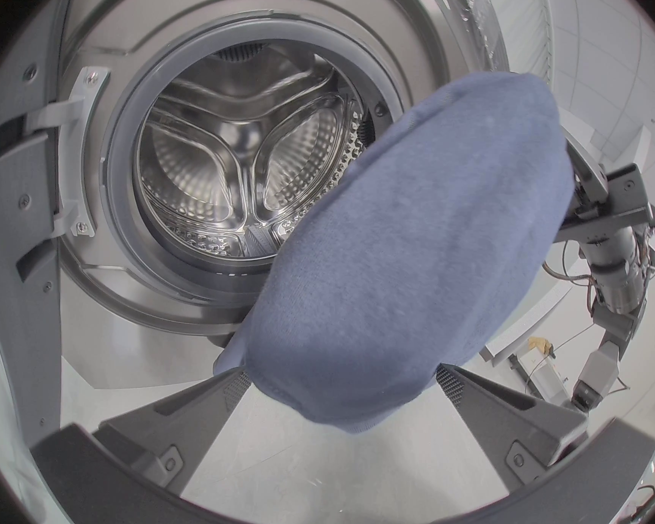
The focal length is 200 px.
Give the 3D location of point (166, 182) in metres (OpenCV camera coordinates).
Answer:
(-0.330, -0.165, 0.322)

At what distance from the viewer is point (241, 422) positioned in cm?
35.2

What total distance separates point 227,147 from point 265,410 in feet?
1.995

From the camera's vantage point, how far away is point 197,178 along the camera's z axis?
0.364m

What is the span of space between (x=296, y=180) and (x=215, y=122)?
0.250m

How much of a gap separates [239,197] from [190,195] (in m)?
0.117

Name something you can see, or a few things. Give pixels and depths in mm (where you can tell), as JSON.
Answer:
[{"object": "hem", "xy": [354, 402]}, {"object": "drum", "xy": [227, 159], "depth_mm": 370}]

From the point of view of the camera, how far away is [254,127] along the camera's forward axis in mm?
346

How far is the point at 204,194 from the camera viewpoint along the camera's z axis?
1.290ft

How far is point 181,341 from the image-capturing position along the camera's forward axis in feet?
0.800

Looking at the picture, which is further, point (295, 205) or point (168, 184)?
point (295, 205)

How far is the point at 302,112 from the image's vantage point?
36.9 cm

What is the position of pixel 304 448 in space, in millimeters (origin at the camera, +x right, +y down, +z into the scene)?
(-63, 460, 365)

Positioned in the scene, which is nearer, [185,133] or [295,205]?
[185,133]

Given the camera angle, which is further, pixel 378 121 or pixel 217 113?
pixel 217 113

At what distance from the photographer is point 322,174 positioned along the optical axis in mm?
519

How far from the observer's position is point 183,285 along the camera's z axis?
19.7cm

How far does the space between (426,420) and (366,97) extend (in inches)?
38.57
